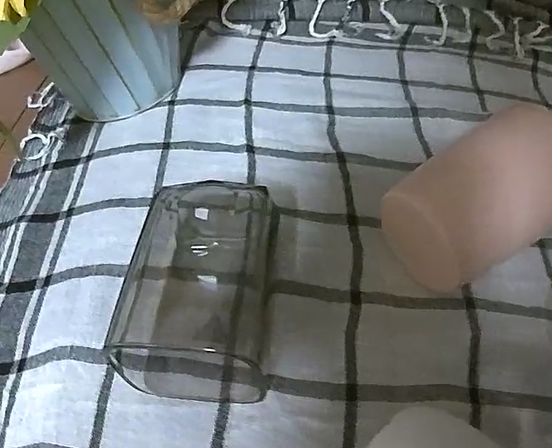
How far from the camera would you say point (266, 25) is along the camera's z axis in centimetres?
42.5

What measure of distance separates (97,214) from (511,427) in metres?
0.272

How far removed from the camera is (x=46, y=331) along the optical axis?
24.1 cm

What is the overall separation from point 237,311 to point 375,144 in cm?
16.6

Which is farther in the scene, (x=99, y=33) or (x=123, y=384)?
(x=99, y=33)

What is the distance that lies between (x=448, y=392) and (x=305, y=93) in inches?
9.61

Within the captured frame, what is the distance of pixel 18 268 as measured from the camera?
10.74 inches

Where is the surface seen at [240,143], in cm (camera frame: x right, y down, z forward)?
(-2.4, -5.6, 32.6)

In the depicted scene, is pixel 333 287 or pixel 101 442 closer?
pixel 101 442

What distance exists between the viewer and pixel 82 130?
0.359m

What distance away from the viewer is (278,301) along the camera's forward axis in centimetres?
24.4

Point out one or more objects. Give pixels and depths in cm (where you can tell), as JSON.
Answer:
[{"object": "clear glass", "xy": [198, 294]}, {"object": "pink cup", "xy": [487, 194], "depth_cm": 21.1}, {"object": "blue sunflower pot", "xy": [109, 40], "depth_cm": 29.8}]

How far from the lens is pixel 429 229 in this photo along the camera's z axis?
21.0 cm

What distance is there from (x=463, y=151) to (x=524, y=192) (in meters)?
0.037

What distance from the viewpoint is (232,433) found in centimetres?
20.2

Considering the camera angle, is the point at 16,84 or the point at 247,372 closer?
the point at 247,372

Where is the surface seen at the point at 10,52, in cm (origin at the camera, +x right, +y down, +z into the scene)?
(-29.4, -21.5, 45.8)

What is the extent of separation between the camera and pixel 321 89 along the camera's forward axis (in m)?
0.363
